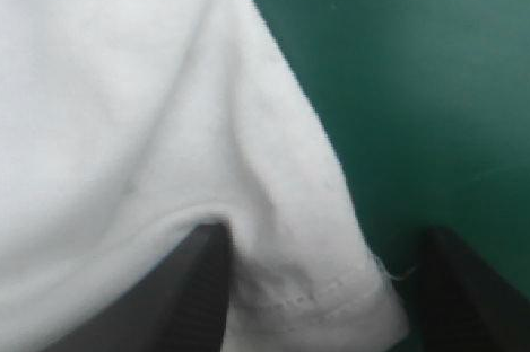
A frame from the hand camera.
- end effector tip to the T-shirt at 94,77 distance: 61 millimetres
